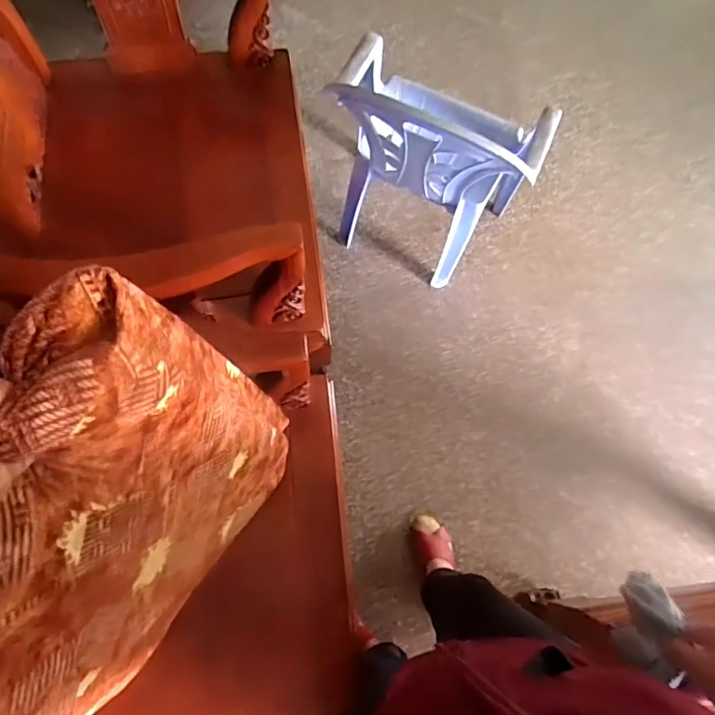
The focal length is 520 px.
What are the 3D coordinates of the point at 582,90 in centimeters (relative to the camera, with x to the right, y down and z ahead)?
(64.8, -76.7, 151.0)

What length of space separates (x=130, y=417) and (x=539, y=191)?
1.371 meters

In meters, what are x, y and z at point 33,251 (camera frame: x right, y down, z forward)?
(-0.578, -0.190, 0.936)

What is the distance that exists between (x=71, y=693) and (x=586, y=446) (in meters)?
1.143

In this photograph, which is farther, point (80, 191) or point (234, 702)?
point (80, 191)

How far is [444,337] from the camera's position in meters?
1.334

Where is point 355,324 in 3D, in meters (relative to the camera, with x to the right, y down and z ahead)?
(-0.004, -0.087, 1.370)

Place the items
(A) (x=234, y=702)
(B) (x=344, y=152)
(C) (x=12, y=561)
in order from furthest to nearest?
(B) (x=344, y=152), (A) (x=234, y=702), (C) (x=12, y=561)

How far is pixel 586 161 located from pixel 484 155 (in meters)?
0.823

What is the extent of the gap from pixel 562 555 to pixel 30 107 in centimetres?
145.1

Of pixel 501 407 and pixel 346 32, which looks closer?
pixel 501 407

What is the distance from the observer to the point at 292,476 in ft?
2.870

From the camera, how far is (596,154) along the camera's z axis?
1507 mm

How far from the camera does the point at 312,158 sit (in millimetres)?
1471

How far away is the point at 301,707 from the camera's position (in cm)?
78.9

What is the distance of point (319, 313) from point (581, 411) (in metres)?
0.745

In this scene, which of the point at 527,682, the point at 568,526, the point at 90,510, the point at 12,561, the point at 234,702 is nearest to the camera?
the point at 527,682

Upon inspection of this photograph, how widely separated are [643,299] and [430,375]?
2.022 feet

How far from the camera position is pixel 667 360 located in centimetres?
134.8

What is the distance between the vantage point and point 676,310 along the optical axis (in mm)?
1399

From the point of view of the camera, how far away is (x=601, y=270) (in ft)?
4.652

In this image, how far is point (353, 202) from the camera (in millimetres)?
1243

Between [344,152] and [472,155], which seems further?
[344,152]
